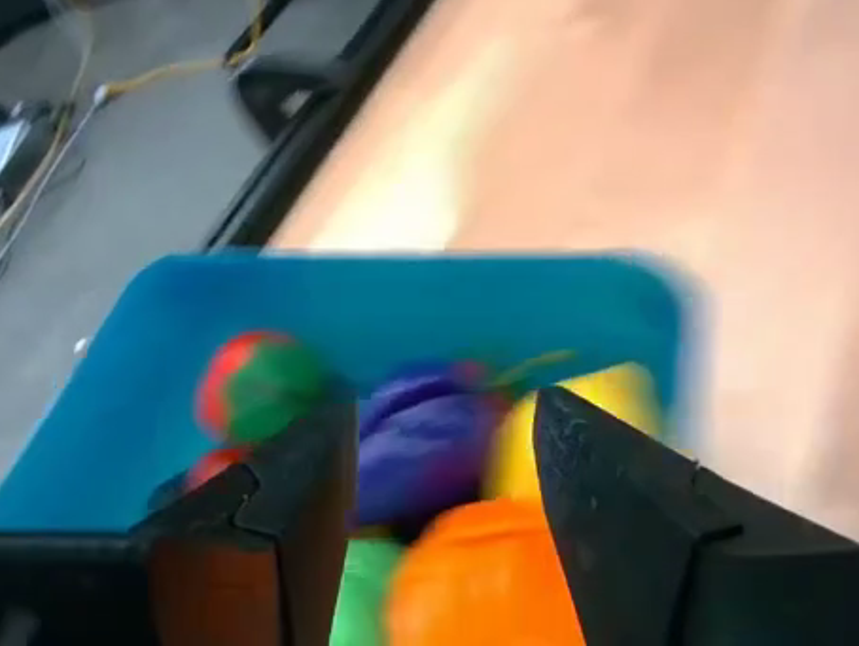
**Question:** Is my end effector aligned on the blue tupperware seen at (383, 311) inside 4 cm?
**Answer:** Yes.

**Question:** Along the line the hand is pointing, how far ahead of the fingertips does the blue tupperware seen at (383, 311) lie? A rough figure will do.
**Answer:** 8 cm.

